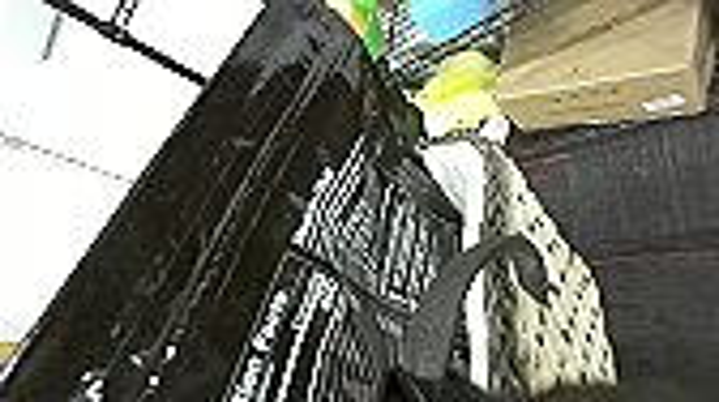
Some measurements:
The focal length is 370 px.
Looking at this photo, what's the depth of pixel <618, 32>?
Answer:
Maybe 50 centimeters.
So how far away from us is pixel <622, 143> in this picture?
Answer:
Around 76 centimeters.
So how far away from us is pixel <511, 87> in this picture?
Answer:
Pixel <511, 87> sits about 60 centimeters away.
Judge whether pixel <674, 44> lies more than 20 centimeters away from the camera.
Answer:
yes
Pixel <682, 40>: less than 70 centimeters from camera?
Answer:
yes
